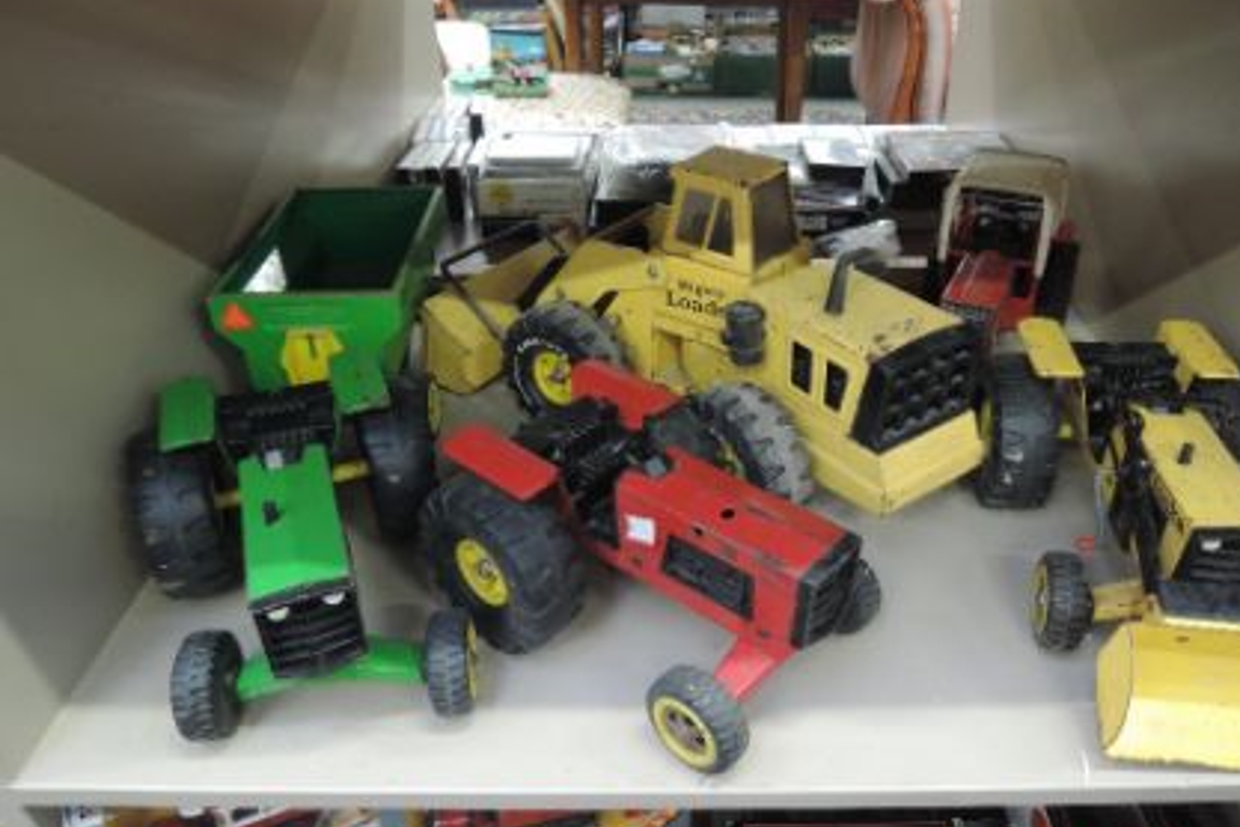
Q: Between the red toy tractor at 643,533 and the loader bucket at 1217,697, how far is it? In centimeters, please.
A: Just about 33.9 cm.
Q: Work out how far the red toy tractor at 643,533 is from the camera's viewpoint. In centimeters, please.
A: 82.2 cm or so.
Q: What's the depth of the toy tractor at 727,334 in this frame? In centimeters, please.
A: The toy tractor at 727,334 sits about 93.4 cm away.
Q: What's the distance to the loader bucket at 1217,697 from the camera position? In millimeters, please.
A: Estimated at 766 mm.
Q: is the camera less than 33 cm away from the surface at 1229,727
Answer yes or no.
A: No
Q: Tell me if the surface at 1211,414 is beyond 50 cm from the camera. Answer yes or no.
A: Yes
